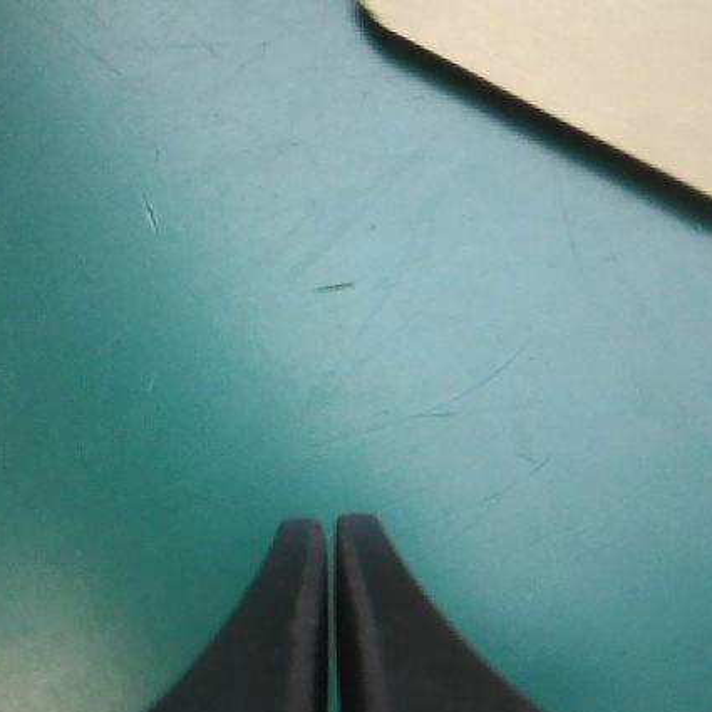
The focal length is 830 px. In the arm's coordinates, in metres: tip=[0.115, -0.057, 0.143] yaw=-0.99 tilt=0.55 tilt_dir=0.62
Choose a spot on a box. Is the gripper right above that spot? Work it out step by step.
Box: at (664, 101)
Spot straight below the gripper: (338, 552)
Gap right in the picture ≈ 0.088 m
Gap up in the picture ≈ 0.114 m
Picture right, in the arm's axes = (cos(yaw), sin(yaw)) = (cos(-0.99), sin(-0.99)) = (0.549, -0.836)
Picture up, in the arm's axes = (-sin(yaw), cos(yaw)) = (0.836, 0.549)
Move = gap right × picture right + gap up × picture up = 0.088 × (0.549, -0.836) + 0.114 × (0.836, 0.549) = (0.144, -0.011) m
Target = tip + move = (0.115, -0.057) + (0.144, -0.011) = (0.259, -0.068) m
Distance to move = √(0.144² + (-0.011)²) = 0.144 m
Lined up (within 0.02 m)? 0.144 ≥ 0.02, so no
